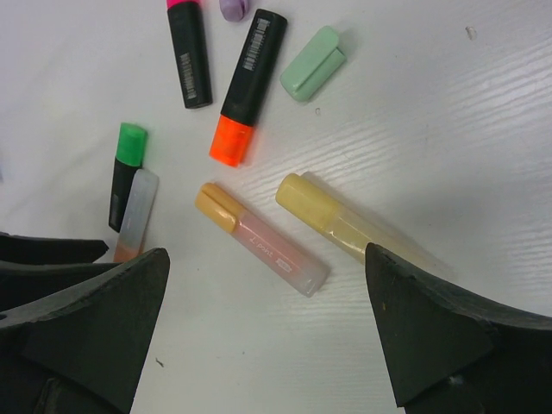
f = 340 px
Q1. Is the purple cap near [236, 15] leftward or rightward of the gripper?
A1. Left.

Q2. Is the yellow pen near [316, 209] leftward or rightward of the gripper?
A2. Right.

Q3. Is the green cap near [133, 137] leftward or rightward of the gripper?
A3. Left.

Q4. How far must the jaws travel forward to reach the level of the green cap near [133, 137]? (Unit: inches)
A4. 6.1 inches.

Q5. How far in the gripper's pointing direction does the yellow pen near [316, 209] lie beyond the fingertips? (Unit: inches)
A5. 2.2 inches.

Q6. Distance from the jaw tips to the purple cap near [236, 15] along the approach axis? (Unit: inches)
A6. 6.6 inches.

